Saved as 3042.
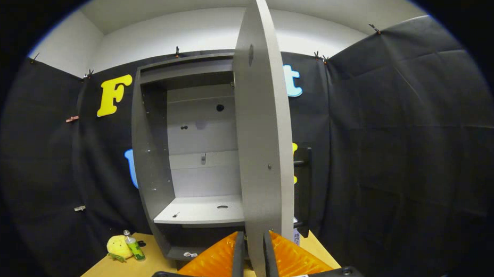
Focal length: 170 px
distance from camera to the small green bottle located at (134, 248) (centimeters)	50
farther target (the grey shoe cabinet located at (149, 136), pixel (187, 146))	pixel (187, 146)
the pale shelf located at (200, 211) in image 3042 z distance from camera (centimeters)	56
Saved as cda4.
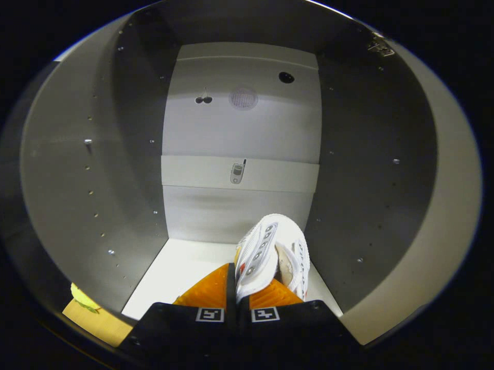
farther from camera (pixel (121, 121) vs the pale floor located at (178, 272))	pale floor located at (178, 272)
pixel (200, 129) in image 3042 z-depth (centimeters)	78
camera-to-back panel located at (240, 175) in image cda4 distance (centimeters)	35
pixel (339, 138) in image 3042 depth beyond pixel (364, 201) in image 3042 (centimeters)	22
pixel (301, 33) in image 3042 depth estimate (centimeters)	112
